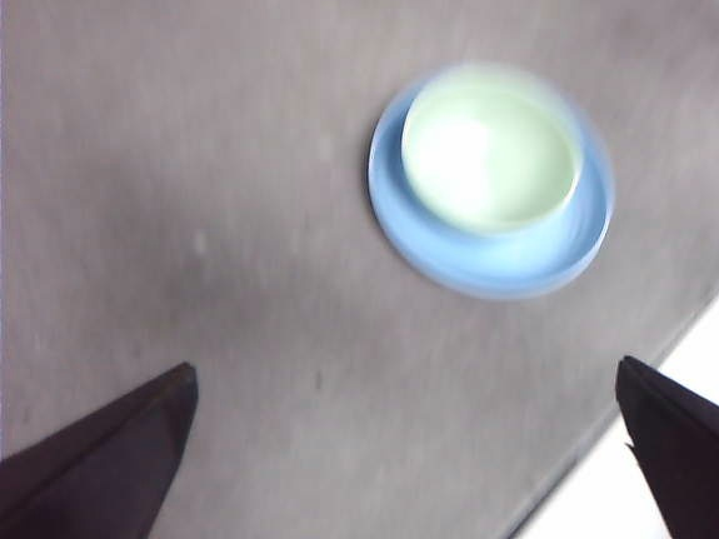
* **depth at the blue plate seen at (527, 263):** 46.3 cm
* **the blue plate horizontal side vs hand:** Right
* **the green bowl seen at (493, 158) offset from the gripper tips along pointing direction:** 39.8 cm
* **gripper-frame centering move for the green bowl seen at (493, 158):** Right 7.4 cm, then down 3.9 cm
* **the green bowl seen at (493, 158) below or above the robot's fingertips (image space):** Above
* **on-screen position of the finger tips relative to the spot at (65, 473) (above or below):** Above
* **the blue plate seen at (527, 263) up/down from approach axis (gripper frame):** Down 10.9 cm
